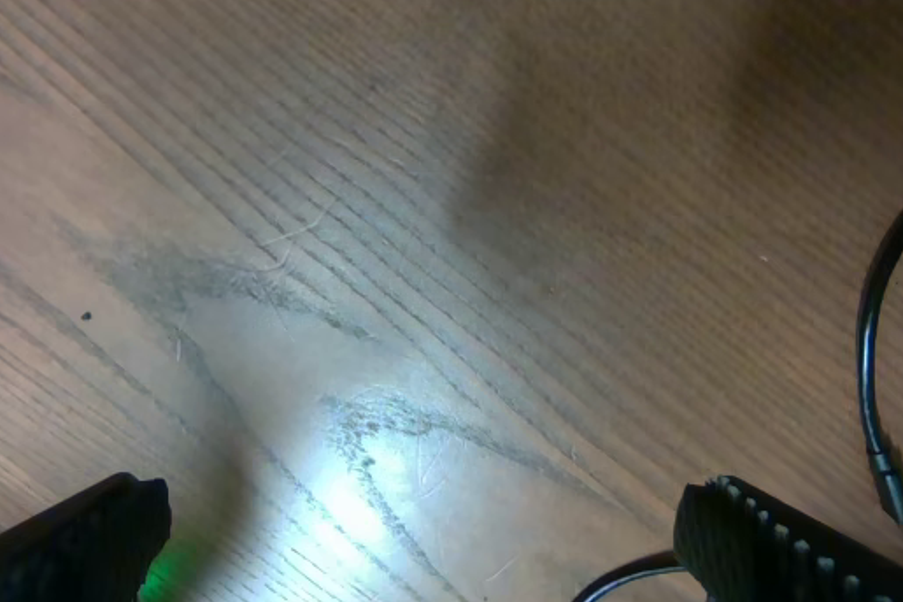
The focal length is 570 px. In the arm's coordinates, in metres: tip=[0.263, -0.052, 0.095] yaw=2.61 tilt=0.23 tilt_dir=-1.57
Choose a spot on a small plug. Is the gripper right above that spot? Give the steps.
Small plug: at (886, 462)
Going straight down, the gripper lands at: (458, 325)
Gap right in the picture: about 0.144 m
Gap up in the picture: about -0.040 m
Picture right, in the arm's axes = (cos(yaw), sin(yaw)) = (cos(2.61), sin(2.61)) = (-0.862, 0.507)
Picture up, in the arm's axes = (-sin(yaw), cos(yaw)) = (-0.507, -0.862)
Move = gap right * picture right + gap up * picture up = 0.144 * (-0.862, 0.507) + (-0.040) * (-0.507, -0.862) = (-0.104, 0.107) m
Target = tip + move = (0.263, -0.052) + (-0.104, 0.107) = (0.159, 0.055) m
Distance to move = sqrt((-0.104)^2 + 0.107^2) = 0.149 m
Lined up (within 0.02 m)? 0.149 >= 0.02, so no
